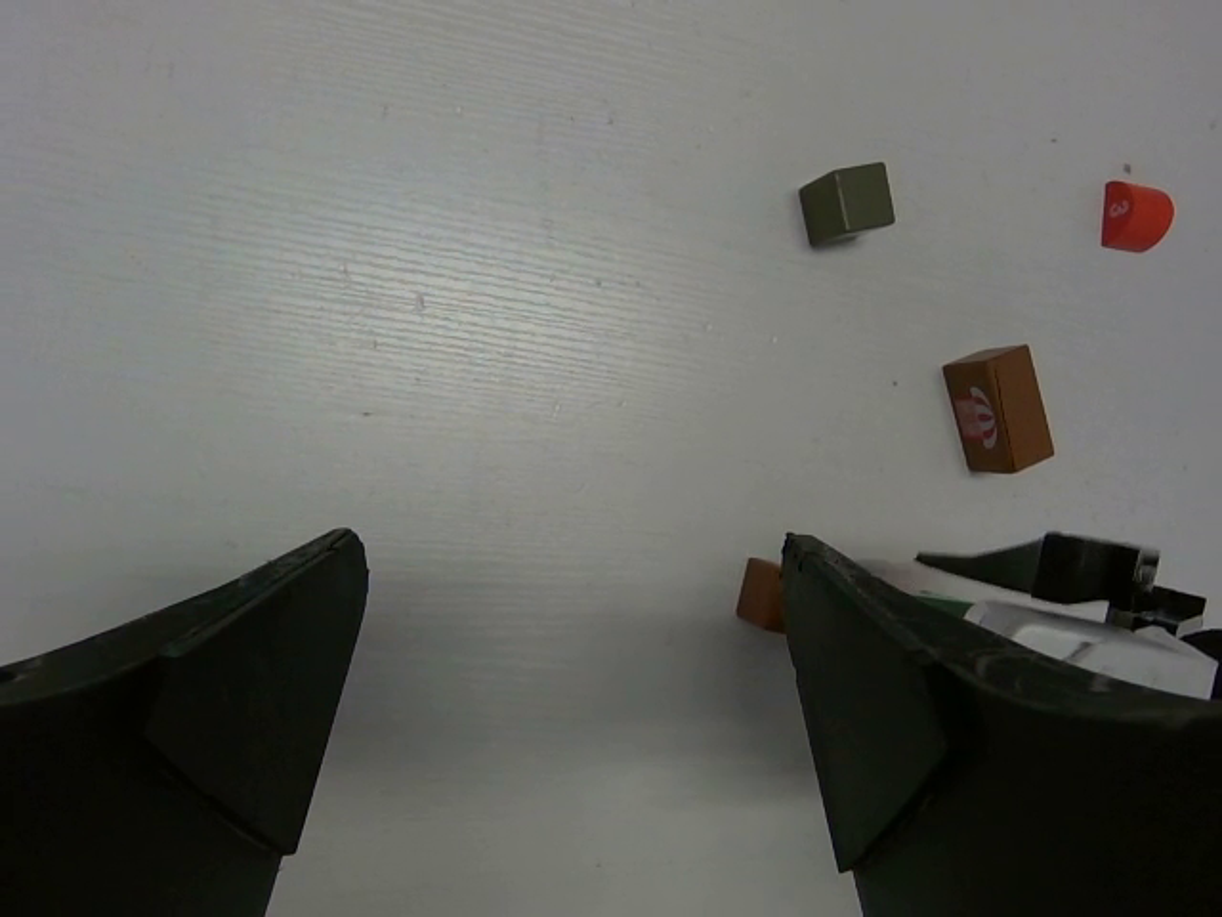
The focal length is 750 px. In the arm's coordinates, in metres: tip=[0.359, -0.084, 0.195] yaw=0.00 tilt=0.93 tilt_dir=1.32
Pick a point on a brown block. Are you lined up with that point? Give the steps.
Brown block: at (997, 407)
Going straight down, the gripper lands at: (451, 506)
Offset right in the image ~ 0.263 m
Offset up in the image ~ 0.048 m
Image right, in the arm's axes = (cos(yaw), sin(yaw)) = (cos(0.00), sin(0.00)) = (1.000, 0.000)
Image up, in the arm's axes = (-sin(yaw), cos(yaw)) = (0.000, 1.000)
Move = offset right * image right + offset up * image up = 0.263 * (1.000, 0.000) + 0.048 * (0.000, 1.000) = (0.263, 0.048) m
Goal = tip + move = (0.359, -0.084) + (0.263, 0.048) = (0.622, -0.036) m
Length of the move = sqrt(0.263**2 + 0.048**2) = 0.267 m
Lined up (within 0.02 m)? 0.267 >= 0.02, so no
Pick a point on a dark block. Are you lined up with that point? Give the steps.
Dark block: at (846, 203)
Going straight down, the gripper lands at: (451, 506)
Offset right in the image ~ 0.172 m
Offset up in the image ~ 0.138 m
Image right, in the arm's axes = (cos(yaw), sin(yaw)) = (cos(0.00), sin(0.00)) = (1.000, 0.000)
Image up, in the arm's axes = (-sin(yaw), cos(yaw)) = (0.000, 1.000)
Move = offset right * image right + offset up * image up = 0.172 * (1.000, 0.000) + 0.138 * (0.000, 1.000) = (0.172, 0.138) m
Goal = tip + move = (0.359, -0.084) + (0.172, 0.138) = (0.531, 0.054) m
Length of the move = sqrt(0.172**2 + 0.138**2) = 0.221 m
Lined up (within 0.02 m)? 0.221 >= 0.02, so no
